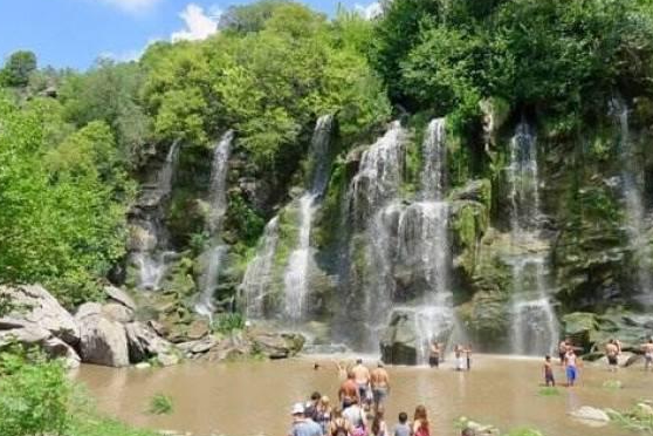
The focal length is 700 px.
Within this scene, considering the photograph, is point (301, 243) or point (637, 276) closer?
point (637, 276)

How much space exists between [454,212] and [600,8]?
44.7 ft

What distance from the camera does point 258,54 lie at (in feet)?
175

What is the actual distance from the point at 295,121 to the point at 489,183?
1815 centimetres

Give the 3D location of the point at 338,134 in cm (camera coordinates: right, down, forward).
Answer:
(80, -545, 4541)

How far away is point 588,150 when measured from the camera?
34.7 meters

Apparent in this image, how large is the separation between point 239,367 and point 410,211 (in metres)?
11.9

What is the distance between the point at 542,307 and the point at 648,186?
7950 mm

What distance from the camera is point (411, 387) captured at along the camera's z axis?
23750 mm

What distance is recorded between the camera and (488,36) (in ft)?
136

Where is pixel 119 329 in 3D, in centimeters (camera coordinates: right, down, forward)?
(-950, 514, 3234)

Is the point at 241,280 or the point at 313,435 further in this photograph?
the point at 241,280

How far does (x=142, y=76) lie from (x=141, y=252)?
90.4 ft

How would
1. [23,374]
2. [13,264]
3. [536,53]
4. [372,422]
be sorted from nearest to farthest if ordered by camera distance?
[23,374], [372,422], [13,264], [536,53]

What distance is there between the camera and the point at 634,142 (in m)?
33.8

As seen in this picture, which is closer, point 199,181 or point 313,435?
point 313,435

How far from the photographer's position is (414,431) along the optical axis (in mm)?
11748

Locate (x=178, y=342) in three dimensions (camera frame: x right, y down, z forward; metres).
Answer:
(-7.28, 6.13, 34.50)

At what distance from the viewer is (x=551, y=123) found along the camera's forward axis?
36150 mm

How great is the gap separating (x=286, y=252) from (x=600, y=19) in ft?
70.9

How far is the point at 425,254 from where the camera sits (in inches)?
1370

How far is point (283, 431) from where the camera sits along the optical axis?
17.7m

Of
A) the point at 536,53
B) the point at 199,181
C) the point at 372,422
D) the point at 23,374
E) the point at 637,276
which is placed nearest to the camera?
the point at 23,374
